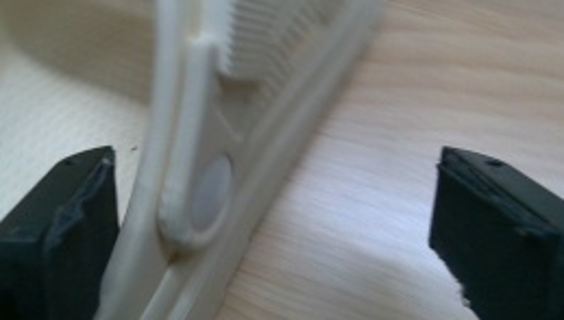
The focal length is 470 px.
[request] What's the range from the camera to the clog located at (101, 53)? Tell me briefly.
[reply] The camera is 168mm from the clog located at (101, 53).
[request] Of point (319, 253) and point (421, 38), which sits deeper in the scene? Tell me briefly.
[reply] Looks like point (421, 38).
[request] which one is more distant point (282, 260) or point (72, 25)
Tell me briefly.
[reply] Point (72, 25) is further away.
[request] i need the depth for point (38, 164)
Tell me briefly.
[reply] The depth is 149mm.
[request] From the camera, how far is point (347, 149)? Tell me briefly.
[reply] 155mm.
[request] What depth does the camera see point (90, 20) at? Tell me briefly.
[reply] Point (90, 20) sits about 168mm away.
